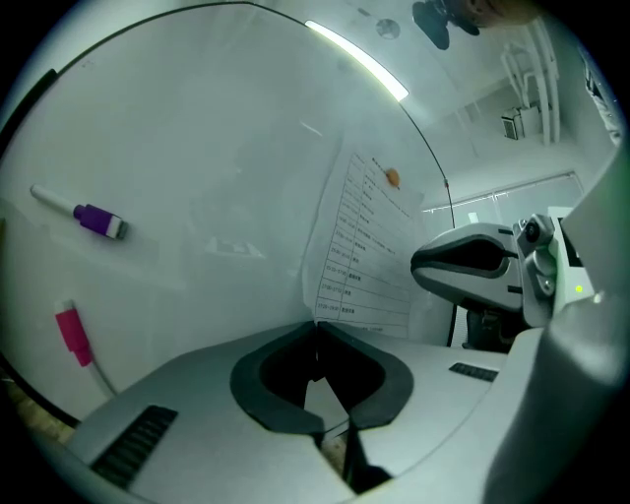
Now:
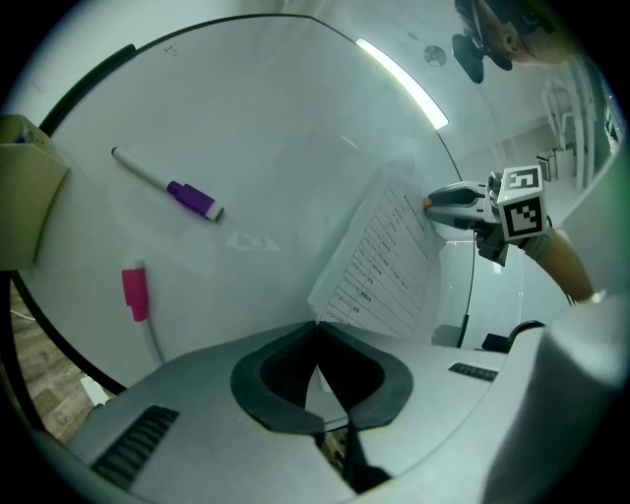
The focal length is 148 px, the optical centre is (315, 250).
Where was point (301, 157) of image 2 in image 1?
[224, 137]
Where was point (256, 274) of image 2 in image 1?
[179, 298]
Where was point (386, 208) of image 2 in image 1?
[347, 184]
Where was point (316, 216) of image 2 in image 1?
[248, 206]
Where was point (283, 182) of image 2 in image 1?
[200, 171]
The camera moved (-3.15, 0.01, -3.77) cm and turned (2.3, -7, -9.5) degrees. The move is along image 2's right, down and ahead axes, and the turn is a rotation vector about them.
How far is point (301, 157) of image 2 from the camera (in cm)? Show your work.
Match in image 1: (224, 137)
Lens distortion: too large to triangulate
Estimated depth ≈ 14.1 cm
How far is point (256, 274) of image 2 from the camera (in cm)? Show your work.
Match in image 1: (179, 298)
Lens distortion: too large to triangulate
Estimated depth ≈ 11.9 cm
